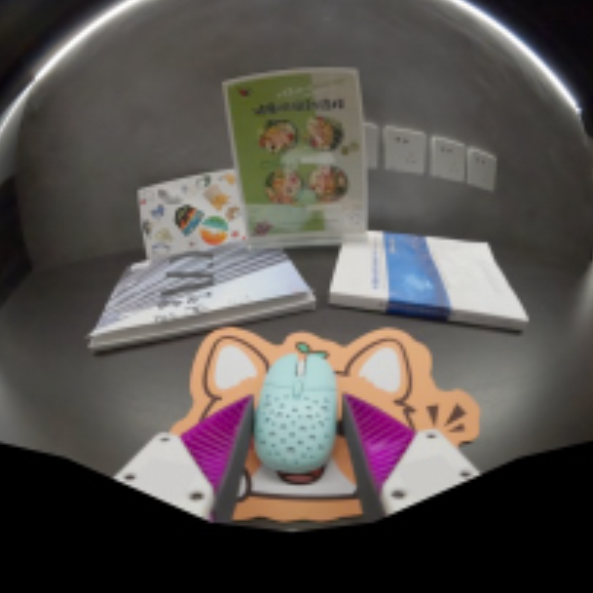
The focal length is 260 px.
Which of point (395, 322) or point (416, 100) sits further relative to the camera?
point (416, 100)

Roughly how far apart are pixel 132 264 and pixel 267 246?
0.972 feet

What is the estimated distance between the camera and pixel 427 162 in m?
0.408

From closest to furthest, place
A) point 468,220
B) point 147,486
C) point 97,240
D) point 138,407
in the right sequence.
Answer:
point 147,486
point 138,407
point 468,220
point 97,240

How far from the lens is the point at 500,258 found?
44.9cm

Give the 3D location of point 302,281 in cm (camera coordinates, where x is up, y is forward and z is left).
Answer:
(2.0, 34.3, -0.8)

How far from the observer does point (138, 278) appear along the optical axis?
1.224 feet

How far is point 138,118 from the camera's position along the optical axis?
0.349 m

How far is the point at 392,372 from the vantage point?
0.223 m

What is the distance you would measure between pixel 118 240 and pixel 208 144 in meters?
0.328

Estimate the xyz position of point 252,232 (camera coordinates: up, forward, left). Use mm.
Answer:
(113, 433, 76)

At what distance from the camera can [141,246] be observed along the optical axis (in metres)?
0.519

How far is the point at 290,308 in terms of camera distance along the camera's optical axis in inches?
11.97

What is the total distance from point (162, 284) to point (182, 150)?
27.7 cm

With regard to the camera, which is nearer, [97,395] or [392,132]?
[97,395]

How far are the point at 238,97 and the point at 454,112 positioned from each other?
42.6 cm

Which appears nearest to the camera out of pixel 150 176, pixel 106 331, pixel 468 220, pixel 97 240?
pixel 106 331

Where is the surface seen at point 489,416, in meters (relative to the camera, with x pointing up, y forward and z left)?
(-0.113, 0.167, -0.184)

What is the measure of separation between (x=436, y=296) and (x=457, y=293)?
0.039 metres

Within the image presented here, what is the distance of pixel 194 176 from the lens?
16.47 inches

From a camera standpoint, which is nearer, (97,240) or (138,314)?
(138,314)

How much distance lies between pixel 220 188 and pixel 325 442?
44.9 cm

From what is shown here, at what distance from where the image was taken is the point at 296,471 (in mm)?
130
